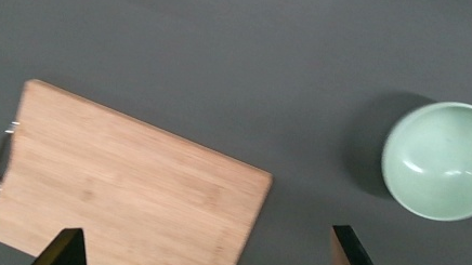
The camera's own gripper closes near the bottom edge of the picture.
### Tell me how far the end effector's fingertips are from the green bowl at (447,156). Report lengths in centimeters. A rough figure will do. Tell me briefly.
My estimate: 42 cm.

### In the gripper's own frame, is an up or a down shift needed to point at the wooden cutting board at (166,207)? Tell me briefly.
Shift down.

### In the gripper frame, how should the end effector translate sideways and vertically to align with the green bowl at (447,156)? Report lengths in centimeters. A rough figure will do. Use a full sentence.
It's 26 cm to the right and 4 cm down in the gripper's frame.

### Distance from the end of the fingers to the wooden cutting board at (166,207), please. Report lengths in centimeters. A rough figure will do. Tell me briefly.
Estimated at 39 cm.

